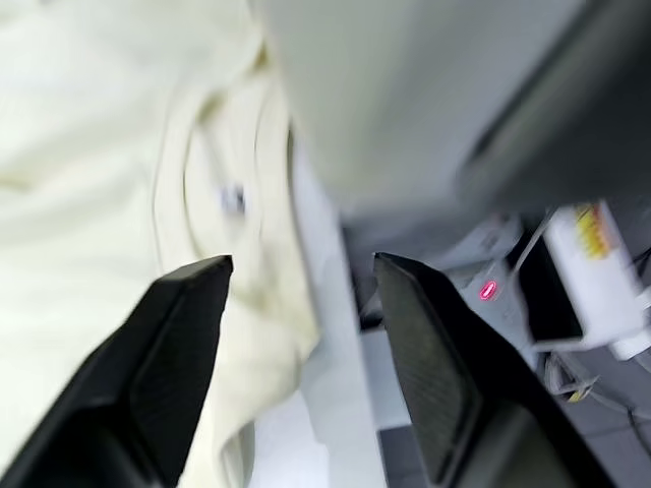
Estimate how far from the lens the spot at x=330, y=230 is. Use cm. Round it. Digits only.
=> 17
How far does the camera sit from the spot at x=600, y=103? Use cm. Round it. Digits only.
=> 10
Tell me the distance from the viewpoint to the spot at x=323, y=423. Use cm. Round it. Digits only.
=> 15
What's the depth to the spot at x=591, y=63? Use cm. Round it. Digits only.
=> 9
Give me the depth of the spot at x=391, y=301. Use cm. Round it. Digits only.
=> 9
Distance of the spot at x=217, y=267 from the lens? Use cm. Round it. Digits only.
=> 9
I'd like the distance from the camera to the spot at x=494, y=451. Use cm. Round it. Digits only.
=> 5
